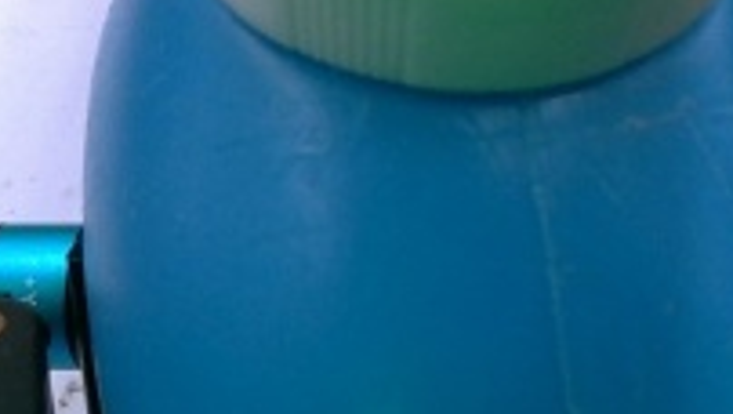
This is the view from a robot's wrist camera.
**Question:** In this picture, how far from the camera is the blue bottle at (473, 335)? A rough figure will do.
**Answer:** 6 centimeters

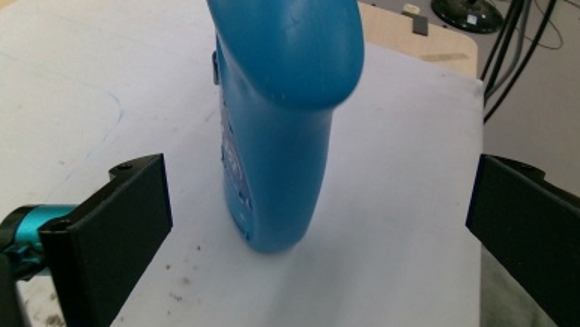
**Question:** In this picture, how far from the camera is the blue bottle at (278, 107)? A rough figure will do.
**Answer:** 11 centimeters

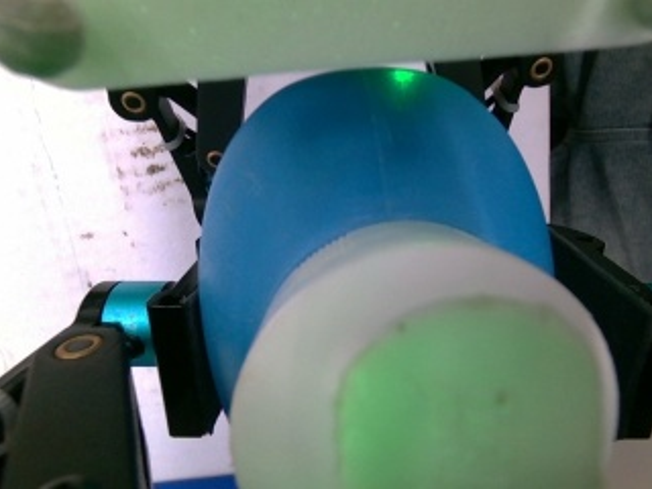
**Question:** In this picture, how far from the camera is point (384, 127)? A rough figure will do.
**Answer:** 8 centimeters

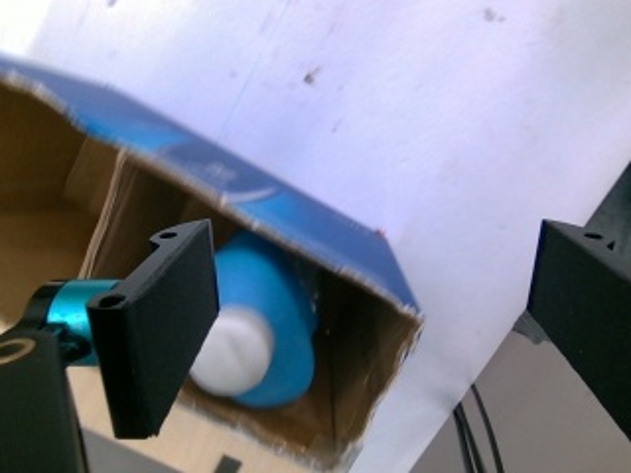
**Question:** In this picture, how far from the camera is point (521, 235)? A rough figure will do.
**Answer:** 35 centimeters

